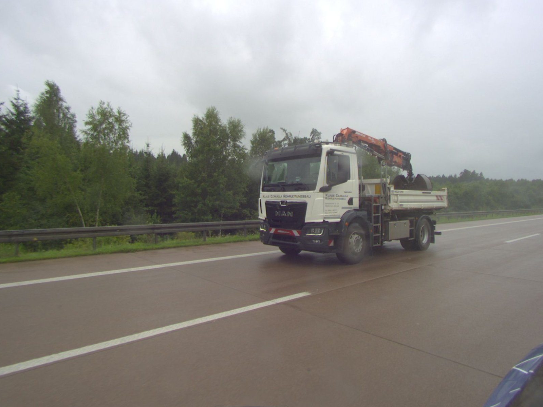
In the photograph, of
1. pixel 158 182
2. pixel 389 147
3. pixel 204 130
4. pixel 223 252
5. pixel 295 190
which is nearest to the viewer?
pixel 295 190

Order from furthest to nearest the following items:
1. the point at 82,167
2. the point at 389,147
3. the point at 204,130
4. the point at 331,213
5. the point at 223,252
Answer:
the point at 204,130, the point at 82,167, the point at 389,147, the point at 223,252, the point at 331,213

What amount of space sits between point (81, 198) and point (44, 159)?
3322 millimetres

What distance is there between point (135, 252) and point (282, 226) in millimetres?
4522

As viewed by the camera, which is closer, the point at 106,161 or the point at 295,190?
the point at 295,190

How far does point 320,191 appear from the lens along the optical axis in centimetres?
809

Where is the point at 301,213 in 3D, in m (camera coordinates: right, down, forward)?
(0.75, 0.25, 8.51)

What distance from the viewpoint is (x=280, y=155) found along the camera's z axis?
30.0 ft

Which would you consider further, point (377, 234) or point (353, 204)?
point (377, 234)

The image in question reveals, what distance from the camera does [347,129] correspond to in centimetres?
1020

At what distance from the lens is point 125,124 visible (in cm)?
2421

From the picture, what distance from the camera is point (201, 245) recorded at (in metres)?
11.8

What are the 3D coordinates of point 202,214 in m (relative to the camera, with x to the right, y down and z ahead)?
(-5.84, 0.88, 28.09)

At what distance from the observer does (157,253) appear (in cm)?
964

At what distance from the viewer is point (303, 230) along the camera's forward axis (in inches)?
334

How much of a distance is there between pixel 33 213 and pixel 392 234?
23942mm

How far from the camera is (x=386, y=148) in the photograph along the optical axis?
1145 centimetres

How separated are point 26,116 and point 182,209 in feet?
71.5

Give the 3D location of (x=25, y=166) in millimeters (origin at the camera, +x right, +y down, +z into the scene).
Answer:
(-21025, -3082, 27633)

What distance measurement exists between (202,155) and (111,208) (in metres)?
8.57

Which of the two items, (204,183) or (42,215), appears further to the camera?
(204,183)

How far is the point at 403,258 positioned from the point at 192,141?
2720 centimetres

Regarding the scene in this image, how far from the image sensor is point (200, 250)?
10.1m
